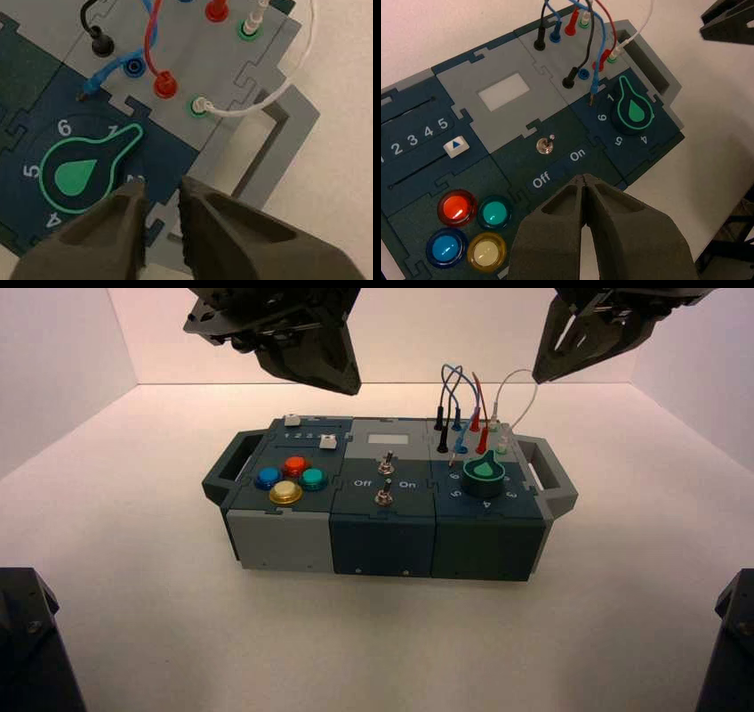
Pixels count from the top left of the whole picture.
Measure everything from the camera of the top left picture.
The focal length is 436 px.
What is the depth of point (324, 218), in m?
0.33
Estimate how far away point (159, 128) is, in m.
0.26
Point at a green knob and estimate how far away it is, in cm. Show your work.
Location: (81, 173)
Endpoints: (43, 196), (141, 127)
Span in the image = √((141 - 43)² + (196 - 127)²) = 120 px
True span ≈ 6.5 cm
Distance from the camera = focal length × true span / span in the image = 436 × 6.5 / 120 = 23.6 cm
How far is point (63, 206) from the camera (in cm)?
23.3
